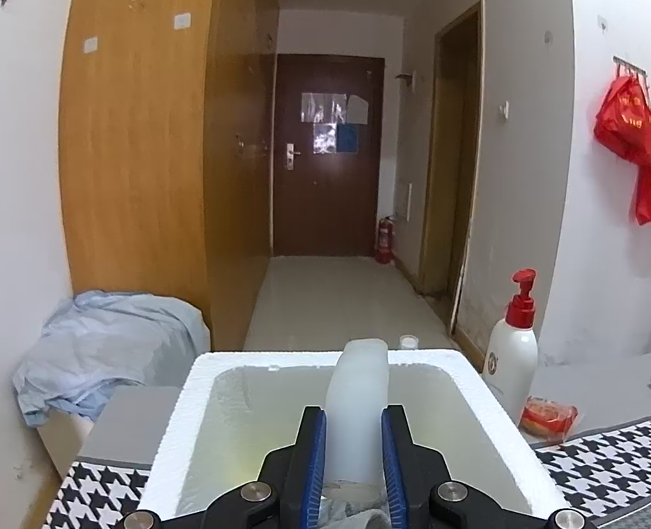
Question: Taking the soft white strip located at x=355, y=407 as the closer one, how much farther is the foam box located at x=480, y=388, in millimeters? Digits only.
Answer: 85

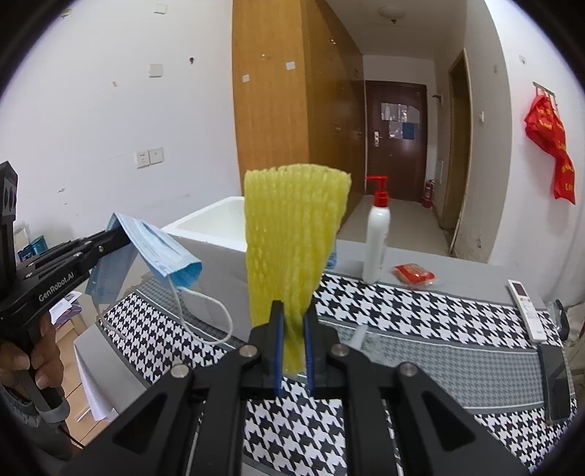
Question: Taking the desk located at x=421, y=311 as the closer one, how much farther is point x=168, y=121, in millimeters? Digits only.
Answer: 657

